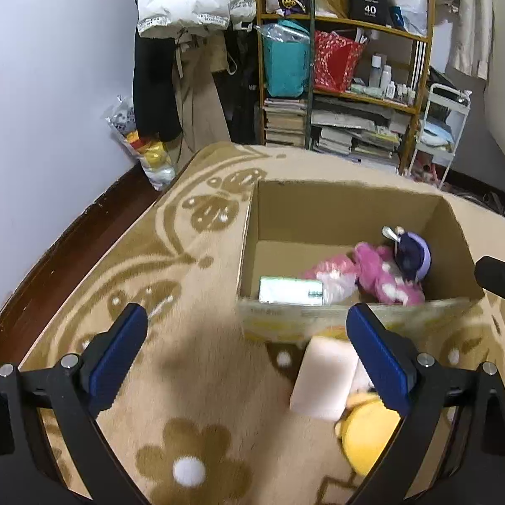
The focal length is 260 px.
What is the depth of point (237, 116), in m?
1.140
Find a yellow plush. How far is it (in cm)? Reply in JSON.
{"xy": [369, 430], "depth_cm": 16.9}
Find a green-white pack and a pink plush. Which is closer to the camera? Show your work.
Green-white pack: at (291, 291), depth ≈ 20.8 cm
Pink plush: at (377, 275), depth ≈ 26.8 cm
Comparison: 20.8 < 26.8
Closer to the camera: green-white pack
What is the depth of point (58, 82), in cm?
67.3
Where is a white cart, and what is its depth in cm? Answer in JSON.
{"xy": [444, 128], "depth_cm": 85.7}
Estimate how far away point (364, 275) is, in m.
0.280
